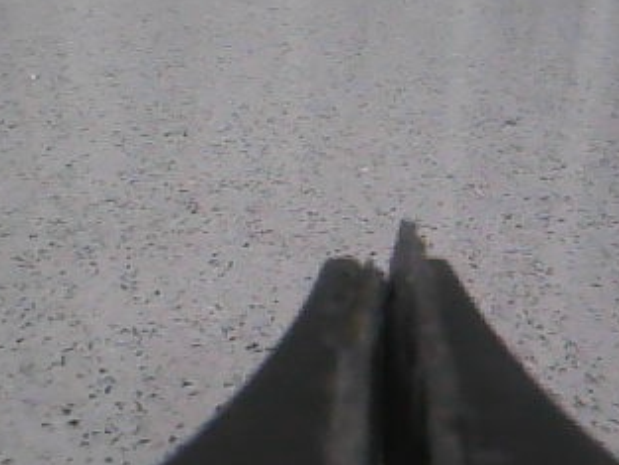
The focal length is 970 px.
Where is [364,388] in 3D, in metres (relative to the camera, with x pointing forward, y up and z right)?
(0.090, -0.014, 0.005)

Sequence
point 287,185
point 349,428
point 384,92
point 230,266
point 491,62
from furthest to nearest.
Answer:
1. point 491,62
2. point 384,92
3. point 287,185
4. point 230,266
5. point 349,428

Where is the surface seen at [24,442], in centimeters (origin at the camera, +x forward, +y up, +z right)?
(23.7, -4.7, -6.4)

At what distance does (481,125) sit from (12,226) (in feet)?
0.651

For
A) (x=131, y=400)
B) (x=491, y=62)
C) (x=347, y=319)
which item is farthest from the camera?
(x=491, y=62)

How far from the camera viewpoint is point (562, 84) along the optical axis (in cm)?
46.9

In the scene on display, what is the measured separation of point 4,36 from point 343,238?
9.74 inches

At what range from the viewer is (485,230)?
1.094ft

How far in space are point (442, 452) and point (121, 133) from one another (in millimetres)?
325

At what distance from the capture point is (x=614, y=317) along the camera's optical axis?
29.1 centimetres

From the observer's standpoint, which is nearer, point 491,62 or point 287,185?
point 287,185

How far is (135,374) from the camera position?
0.850ft

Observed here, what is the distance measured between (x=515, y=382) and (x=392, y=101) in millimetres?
355

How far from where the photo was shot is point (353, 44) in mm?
507

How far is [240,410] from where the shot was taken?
0.085 meters

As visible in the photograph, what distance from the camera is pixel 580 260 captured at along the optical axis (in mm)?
319

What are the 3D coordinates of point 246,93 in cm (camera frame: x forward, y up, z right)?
(43.5, 6.2, -2.9)

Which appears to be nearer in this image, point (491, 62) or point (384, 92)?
point (384, 92)

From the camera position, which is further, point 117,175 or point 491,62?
point 491,62

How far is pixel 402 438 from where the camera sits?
0.324 feet

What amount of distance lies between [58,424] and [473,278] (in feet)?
0.427

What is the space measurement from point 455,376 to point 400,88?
37.4 centimetres

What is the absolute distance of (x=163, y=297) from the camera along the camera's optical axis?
11.40 inches
